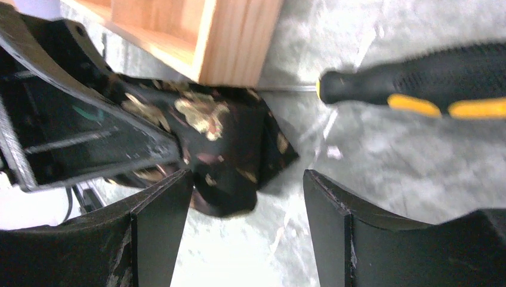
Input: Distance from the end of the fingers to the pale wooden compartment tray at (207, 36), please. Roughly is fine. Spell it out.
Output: three inches
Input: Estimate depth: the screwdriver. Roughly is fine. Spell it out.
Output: three inches
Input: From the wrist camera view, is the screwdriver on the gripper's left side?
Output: no
